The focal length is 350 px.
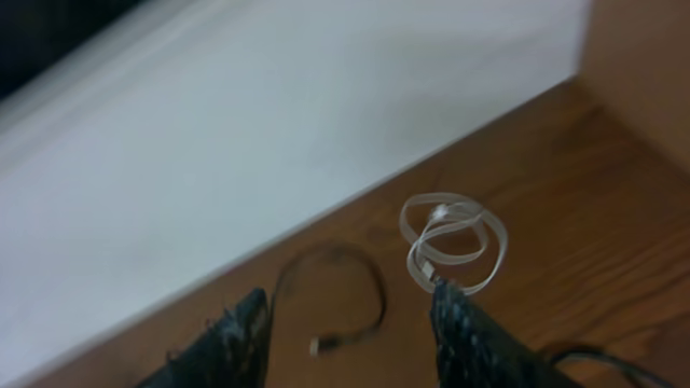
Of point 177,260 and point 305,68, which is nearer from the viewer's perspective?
point 305,68

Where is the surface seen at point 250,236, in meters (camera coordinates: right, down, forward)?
(-0.153, 0.074, 0.588)

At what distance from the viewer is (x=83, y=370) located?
0.651 m

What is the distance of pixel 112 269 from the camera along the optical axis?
532 millimetres

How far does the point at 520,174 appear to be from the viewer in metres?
0.513

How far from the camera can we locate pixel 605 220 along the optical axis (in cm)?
44.3

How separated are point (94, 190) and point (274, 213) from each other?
0.242 metres

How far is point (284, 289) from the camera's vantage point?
57.2 centimetres

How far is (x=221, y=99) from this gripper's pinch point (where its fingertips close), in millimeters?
345

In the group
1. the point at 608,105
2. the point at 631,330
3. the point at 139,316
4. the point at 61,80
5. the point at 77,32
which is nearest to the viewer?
the point at 77,32

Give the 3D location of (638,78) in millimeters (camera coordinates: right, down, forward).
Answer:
(373, -144, 436)

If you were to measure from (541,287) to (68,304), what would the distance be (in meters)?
0.706

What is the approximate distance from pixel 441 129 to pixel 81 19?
45.4 cm

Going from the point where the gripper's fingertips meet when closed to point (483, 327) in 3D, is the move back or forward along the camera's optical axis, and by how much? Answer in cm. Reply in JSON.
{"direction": "back", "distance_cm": 2.2}

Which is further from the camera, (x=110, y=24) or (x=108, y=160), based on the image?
(x=108, y=160)

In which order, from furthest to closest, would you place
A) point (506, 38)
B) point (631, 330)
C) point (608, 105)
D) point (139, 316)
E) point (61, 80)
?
point (139, 316) → point (608, 105) → point (506, 38) → point (631, 330) → point (61, 80)

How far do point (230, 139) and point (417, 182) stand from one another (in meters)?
0.301

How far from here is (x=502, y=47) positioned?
460mm

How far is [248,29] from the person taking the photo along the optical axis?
0.338 metres

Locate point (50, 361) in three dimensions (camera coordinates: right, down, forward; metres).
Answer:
(-0.566, 0.329, 0.674)

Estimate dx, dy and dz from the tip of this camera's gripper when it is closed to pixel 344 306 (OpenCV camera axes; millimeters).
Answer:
(4, 135, 424)

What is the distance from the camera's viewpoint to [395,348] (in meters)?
0.466

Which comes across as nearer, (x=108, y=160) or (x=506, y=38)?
(x=108, y=160)

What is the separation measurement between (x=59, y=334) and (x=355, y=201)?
1.886 ft

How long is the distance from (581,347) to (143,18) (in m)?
0.559

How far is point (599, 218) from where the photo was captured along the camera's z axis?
1.464ft

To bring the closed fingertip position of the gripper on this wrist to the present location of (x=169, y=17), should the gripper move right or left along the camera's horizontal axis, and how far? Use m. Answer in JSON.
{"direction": "left", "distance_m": 0.154}
